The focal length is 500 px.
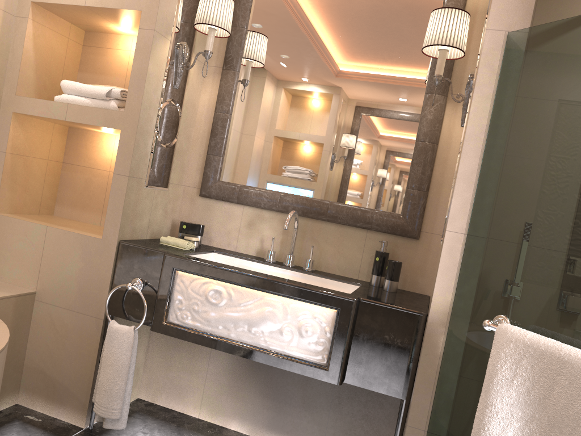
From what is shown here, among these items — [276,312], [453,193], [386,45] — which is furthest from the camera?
[386,45]

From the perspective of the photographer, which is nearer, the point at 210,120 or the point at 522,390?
the point at 522,390

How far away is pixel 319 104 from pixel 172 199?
886 millimetres

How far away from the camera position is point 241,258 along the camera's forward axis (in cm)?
243

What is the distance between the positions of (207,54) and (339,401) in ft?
5.65

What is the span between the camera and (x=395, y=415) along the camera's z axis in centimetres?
226

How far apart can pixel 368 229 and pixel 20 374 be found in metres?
1.75

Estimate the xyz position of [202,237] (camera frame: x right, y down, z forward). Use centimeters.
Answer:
(-45, 10, 255)

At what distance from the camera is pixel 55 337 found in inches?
89.9

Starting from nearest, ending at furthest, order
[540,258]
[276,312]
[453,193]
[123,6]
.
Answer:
1. [453,193]
2. [276,312]
3. [123,6]
4. [540,258]

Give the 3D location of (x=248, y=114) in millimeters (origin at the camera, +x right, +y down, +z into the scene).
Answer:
(-211, -525, 2549)

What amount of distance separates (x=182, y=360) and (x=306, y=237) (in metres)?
0.89

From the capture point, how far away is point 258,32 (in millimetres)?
2541

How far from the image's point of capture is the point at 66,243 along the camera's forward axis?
2.27 meters

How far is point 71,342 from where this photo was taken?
2.26m

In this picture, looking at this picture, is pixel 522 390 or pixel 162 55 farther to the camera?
pixel 162 55

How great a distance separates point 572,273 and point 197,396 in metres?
2.77

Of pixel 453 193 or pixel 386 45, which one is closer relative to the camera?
pixel 453 193

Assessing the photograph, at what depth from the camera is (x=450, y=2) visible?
2.26m

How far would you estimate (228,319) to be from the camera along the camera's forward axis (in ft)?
6.62

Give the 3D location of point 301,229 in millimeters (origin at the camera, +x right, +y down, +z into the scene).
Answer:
(55, 55, 2479)

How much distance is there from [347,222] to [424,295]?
19.0 inches

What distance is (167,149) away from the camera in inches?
95.8
